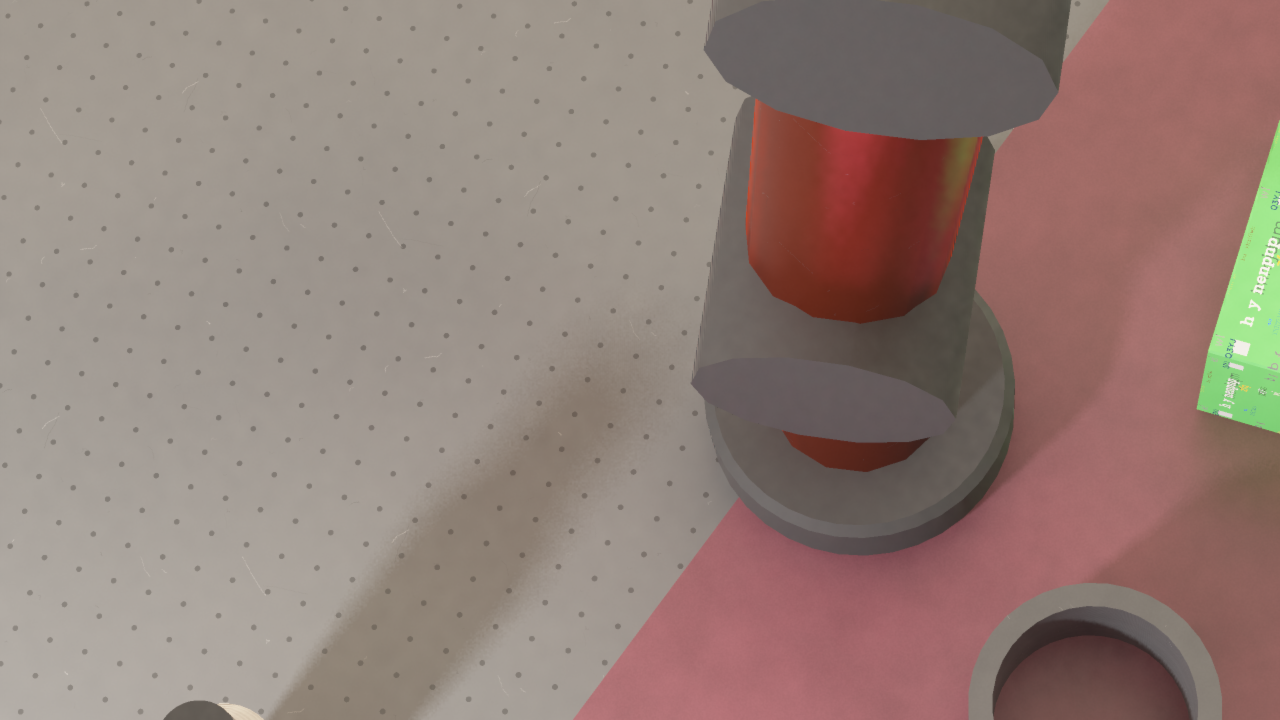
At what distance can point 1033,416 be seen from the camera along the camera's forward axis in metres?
1.340

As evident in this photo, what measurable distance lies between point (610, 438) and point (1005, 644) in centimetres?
19.0

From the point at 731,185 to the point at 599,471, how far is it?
212 mm

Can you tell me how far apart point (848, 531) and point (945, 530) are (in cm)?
4.7

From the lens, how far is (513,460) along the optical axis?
1356 mm

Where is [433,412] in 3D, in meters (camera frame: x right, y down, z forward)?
(-0.084, 0.021, 1.365)

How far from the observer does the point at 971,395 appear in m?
1.308

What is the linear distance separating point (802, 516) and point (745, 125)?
190mm

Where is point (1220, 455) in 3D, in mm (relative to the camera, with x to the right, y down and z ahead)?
(229, 38, 1327)

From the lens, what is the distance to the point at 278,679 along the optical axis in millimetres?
1337

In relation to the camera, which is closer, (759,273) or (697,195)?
(759,273)

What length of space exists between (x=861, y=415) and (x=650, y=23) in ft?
0.954

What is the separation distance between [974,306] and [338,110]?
0.285 meters

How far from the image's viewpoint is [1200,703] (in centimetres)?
124.9

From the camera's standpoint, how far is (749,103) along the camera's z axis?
46.47 inches

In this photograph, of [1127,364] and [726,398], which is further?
[1127,364]

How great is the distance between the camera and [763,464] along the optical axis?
1308 mm

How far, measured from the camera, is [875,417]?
1.177 m

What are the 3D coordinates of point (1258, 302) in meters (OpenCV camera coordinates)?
(0.233, -0.022, 1.267)

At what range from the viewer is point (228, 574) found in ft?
4.438
